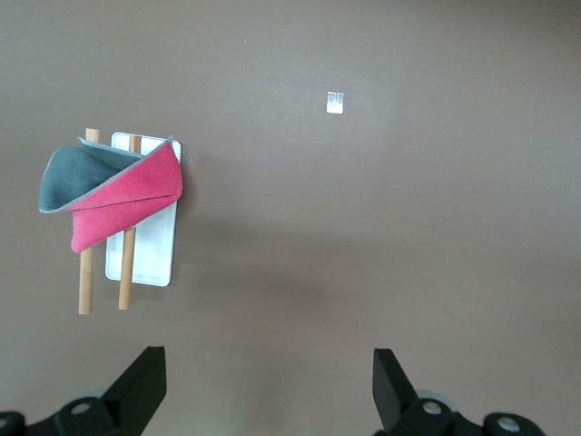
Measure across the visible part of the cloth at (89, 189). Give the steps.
Actual size ≈ 17.7 cm
Endpoints: (44, 212), (172, 150)
Size in the image = √((172 - 44)² + (212 - 150)²) = 142 px
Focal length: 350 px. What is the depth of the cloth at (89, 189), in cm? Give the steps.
Distance = focal length · actual size / size in the image = 350 · 17.7 / 142 = 43.6 cm
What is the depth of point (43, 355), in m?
0.61
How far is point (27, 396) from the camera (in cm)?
63.0
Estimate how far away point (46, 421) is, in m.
0.11
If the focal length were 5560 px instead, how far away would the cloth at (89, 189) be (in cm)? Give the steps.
Distance = focal length · actual size / size in the image = 5560 · 17.7 / 142 = 693.0 cm
